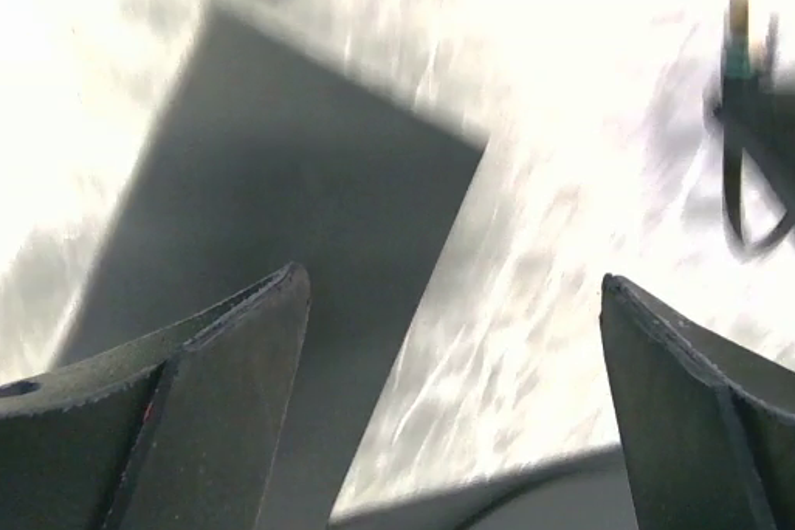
Is the plain black slab @ <278, 163> still farther away than 3.8 cm along the line the tool tip is pointing? Yes or no?
Answer:
Yes
Tell me whether the plain black slab @ <278, 163> is left or right of the end effector.
Answer:
left
